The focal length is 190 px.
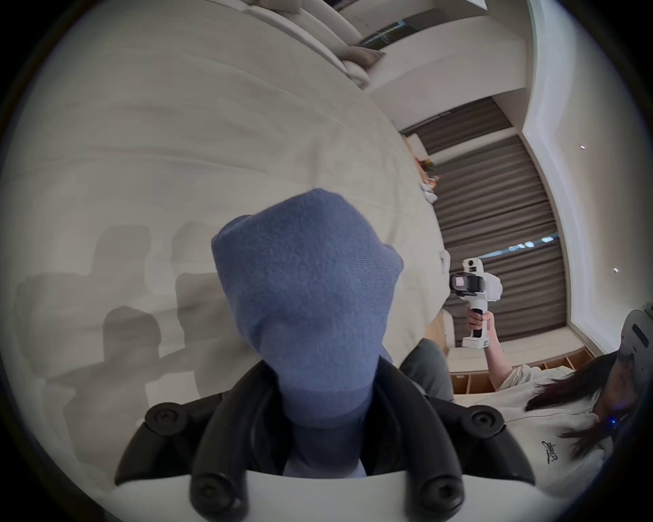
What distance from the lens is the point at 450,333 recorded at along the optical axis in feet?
9.275

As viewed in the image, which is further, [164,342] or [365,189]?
[365,189]

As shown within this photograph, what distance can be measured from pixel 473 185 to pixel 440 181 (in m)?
0.609

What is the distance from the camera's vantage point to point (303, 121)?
27.3 centimetres

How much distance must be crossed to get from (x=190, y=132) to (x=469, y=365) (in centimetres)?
317.0

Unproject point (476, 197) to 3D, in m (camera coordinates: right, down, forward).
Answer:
(2.509, -1.085, 2.481)

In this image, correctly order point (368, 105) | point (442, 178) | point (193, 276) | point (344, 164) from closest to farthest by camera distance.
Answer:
point (193, 276)
point (344, 164)
point (368, 105)
point (442, 178)

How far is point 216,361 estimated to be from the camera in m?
0.118

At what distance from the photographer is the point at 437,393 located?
403 mm

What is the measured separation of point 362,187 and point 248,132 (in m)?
0.251

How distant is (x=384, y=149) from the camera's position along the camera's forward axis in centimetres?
62.2

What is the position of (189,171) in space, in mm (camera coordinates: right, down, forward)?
(-118, -78, 127)

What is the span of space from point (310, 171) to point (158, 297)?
235 mm

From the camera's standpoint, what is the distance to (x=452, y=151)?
2.604m

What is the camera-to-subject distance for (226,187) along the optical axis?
0.154 m

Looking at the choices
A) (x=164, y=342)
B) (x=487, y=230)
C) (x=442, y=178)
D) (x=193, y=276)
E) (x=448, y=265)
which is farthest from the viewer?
(x=442, y=178)

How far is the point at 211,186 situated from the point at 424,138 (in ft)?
13.472

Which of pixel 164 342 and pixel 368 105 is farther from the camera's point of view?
pixel 368 105

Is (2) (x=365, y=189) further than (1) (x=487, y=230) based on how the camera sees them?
No

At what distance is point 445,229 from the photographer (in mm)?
2911

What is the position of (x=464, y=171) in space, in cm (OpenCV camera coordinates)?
(239.5, -158.1, 257.1)

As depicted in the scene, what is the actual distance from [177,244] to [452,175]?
150.30 inches

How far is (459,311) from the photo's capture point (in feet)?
9.155
